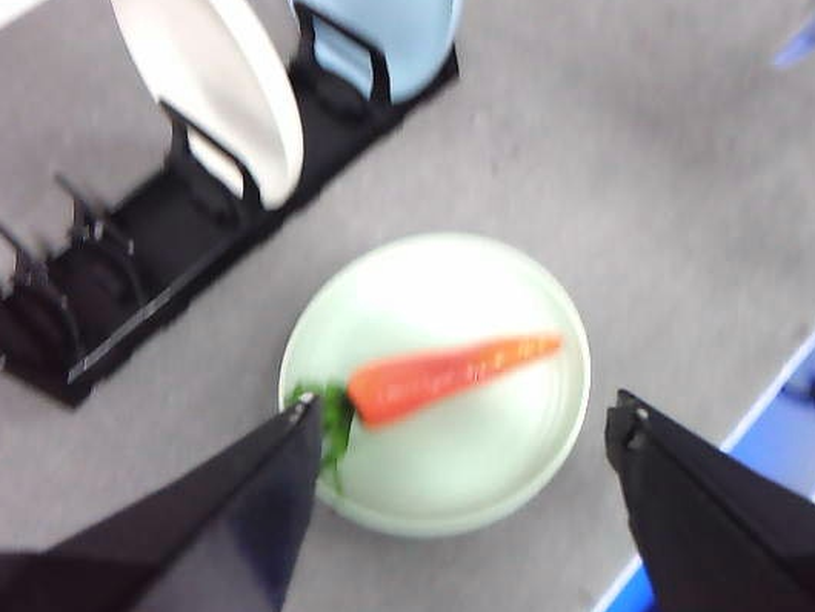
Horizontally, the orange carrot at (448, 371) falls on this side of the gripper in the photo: left
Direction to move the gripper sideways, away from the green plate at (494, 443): left.
